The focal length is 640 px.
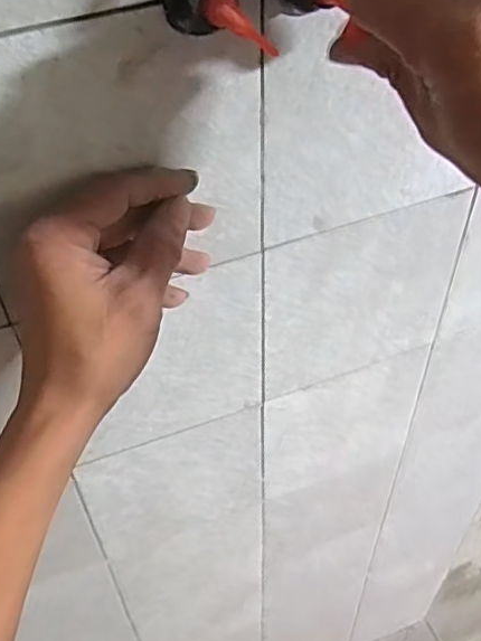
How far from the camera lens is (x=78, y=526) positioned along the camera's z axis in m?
0.50

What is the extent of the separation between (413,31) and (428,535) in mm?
778

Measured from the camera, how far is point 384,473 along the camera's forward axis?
2.170 feet

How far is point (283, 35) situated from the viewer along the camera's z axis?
0.960ft

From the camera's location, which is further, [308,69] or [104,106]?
[308,69]

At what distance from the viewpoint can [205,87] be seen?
29.3 cm

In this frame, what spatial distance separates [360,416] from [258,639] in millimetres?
459

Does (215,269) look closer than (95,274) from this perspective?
No

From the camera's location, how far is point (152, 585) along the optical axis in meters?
0.64

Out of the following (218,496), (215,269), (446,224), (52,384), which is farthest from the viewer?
(218,496)

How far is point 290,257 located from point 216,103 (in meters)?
0.12

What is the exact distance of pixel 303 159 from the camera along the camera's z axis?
345 millimetres

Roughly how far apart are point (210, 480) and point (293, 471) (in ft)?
0.28

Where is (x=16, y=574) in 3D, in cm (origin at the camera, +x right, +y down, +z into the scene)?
(-9.8, 11.1, 27.4)

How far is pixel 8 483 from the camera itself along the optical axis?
0.27m

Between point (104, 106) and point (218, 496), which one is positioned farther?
point (218, 496)

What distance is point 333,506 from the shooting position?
0.66 meters

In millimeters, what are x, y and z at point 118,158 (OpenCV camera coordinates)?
(-58, -77, 298)

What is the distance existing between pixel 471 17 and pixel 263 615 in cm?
78.6

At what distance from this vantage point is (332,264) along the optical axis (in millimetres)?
414

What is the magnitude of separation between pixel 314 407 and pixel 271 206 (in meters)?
0.22

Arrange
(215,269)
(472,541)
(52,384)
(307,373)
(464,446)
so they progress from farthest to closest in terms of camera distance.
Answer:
(472,541), (464,446), (307,373), (215,269), (52,384)

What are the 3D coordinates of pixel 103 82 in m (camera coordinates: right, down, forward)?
(-0.060, -0.104, 0.272)
